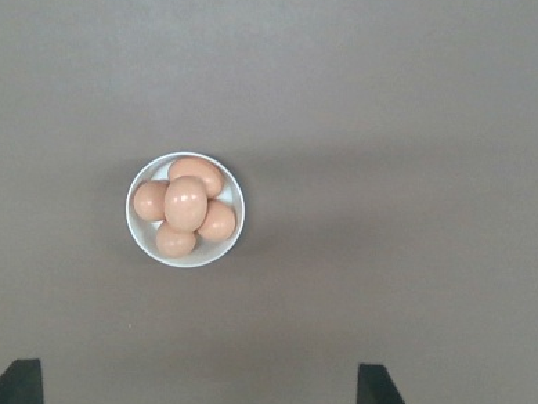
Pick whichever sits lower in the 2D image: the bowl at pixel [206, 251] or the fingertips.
The fingertips are lower in the 2D image.
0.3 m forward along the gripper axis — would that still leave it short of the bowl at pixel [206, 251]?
yes
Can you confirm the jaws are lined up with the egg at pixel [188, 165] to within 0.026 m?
no
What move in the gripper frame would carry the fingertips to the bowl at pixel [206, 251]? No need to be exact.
The fingertips will meet the bowl at pixel [206, 251] after a gripper-frame move of 0.02 m to the left, 0.06 m down and 0.39 m forward.
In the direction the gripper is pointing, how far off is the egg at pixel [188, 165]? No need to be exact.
The fingertips would draw level with the egg at pixel [188, 165] after a forward move of 0.38 m.
